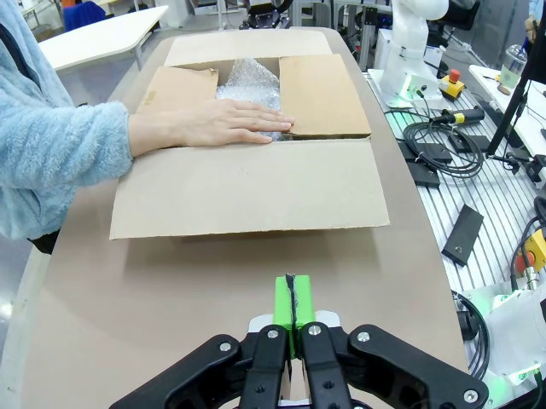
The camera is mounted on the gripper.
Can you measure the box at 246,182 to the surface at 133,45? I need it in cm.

96.5

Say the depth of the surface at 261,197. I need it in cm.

35.0

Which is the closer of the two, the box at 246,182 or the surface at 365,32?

box at 246,182

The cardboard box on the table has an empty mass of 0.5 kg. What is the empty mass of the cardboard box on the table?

The empty mass of the cardboard box is 0.5 kg.

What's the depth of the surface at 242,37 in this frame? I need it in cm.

58.8

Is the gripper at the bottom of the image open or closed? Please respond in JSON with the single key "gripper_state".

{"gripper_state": "closed"}

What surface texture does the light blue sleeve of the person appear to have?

Fluffy and fleecy

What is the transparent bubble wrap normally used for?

Protecting fragile items

